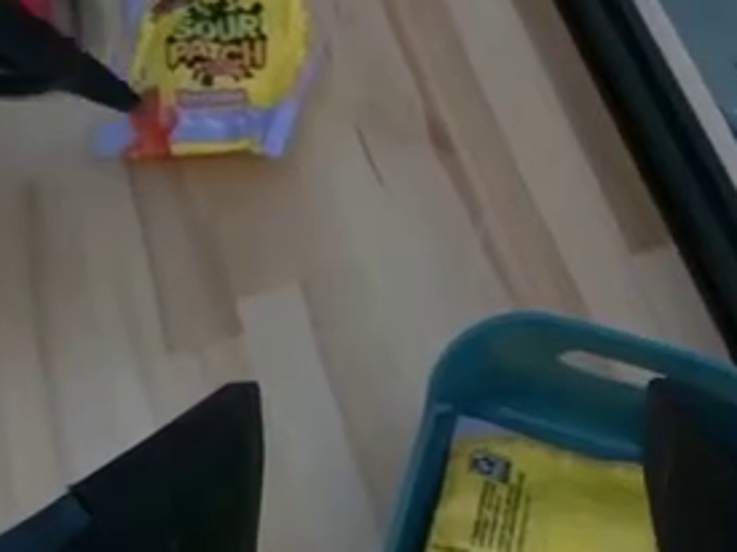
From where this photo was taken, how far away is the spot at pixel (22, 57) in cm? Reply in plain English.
Measured from the camera, the spot at pixel (22, 57) is 25 cm away.
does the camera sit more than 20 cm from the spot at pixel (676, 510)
nope
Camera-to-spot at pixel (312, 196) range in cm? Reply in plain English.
Measured from the camera, the spot at pixel (312, 196) is 32 cm away.
